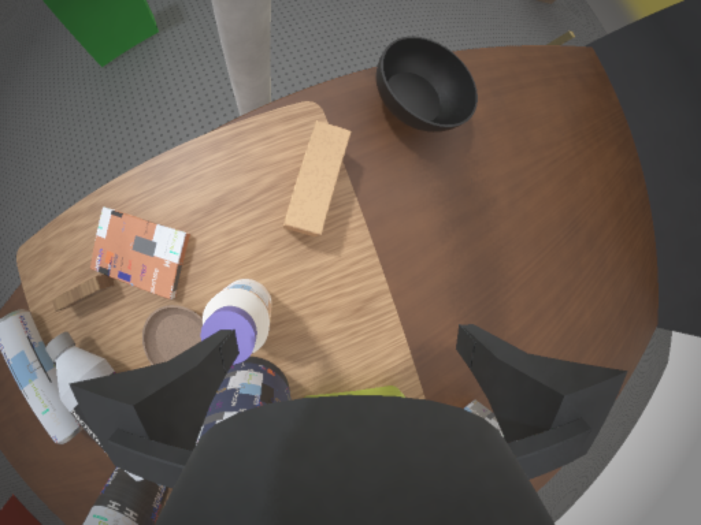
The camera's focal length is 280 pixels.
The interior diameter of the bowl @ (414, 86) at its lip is 0.09 m.
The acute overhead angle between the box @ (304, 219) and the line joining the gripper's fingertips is 74°.
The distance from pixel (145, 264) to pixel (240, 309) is 0.11 m.
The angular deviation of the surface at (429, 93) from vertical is 89°.
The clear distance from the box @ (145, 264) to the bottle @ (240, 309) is 0.04 m.
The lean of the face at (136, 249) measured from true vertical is 90°.
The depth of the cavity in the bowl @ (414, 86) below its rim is 0.04 m.
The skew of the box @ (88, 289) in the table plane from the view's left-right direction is 19°.
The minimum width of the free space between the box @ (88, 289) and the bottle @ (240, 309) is 0.10 m.
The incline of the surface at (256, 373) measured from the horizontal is 90°.
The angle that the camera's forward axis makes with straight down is 14°.
